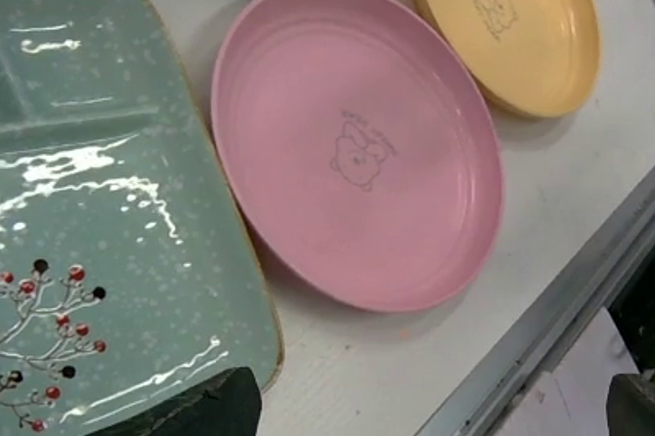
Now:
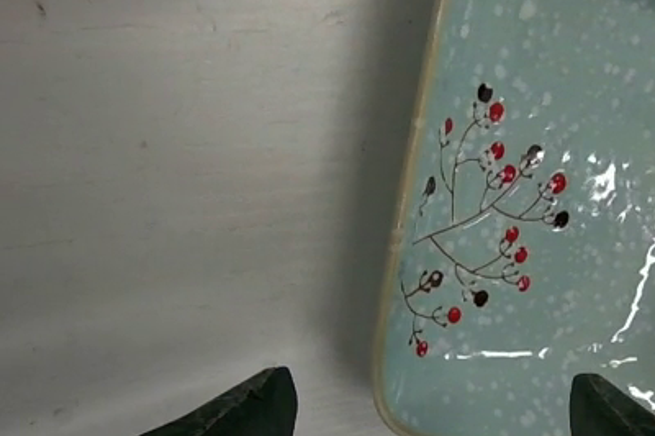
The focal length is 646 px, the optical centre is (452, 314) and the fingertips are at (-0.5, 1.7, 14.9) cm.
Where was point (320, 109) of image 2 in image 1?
out of view
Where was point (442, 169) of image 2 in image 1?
out of view
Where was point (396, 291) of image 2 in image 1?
out of view
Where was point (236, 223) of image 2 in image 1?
out of view
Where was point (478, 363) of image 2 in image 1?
[97, 411]
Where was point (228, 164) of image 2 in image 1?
out of view
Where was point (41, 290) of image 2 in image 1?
out of view
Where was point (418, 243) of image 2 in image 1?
out of view
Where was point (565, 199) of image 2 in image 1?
[92, 279]
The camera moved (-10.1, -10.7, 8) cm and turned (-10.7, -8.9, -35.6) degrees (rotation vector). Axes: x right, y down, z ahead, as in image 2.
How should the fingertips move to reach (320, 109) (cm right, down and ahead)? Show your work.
Match in image 1: out of view, so can't triangulate
Depth by eye ≈ 16.7 cm
Right of the camera = (x - centre x) * depth / focal length = (320 - 452) * 16.7 / 646 = -3.4 cm
Down from the camera = (y - centre y) * depth / focal length = (109 - 314) * 16.7 / 646 = -5.3 cm
From the fingertips = (right, down, depth) - fingertips = (-3.4, -5.3, 16.7) - (-0.5, 1.7, 14.9) = (-2.9, -7.0, 1.8) cm
Would closing now pinch that exact spot? no
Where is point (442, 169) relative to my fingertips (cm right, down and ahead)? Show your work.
Match in image 1: out of view, so can't triangulate
Depth by eye ≈ 18.0 cm
Right of the camera = (x - centre x) * depth / focal length = (442 - 452) * 18.0 / 646 = -0.3 cm
Down from the camera = (y - centre y) * depth / focal length = (169 - 314) * 18.0 / 646 = -4.0 cm
From the fingertips = (right, down, depth) - fingertips = (-0.3, -4.0, 18.0) - (-0.5, 1.7, 14.9) = (0.2, -5.7, 3.1) cm
Would closing now pinch that exact spot? no
